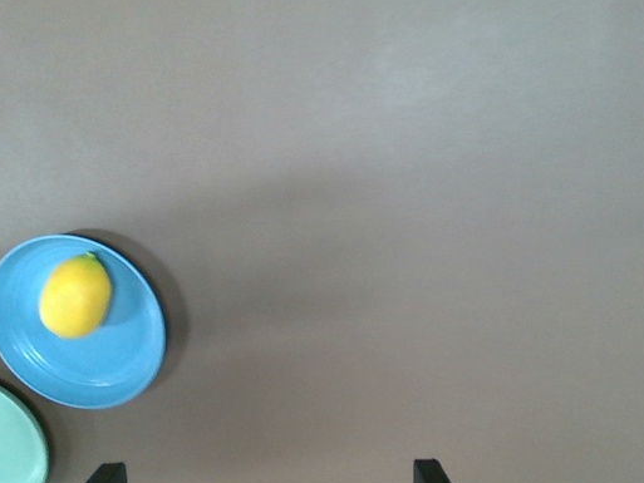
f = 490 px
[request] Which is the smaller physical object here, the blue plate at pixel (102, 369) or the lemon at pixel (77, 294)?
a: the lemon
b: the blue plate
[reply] a
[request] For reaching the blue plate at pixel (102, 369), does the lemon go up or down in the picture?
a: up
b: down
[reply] b
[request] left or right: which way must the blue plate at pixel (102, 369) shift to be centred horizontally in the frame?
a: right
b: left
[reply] a
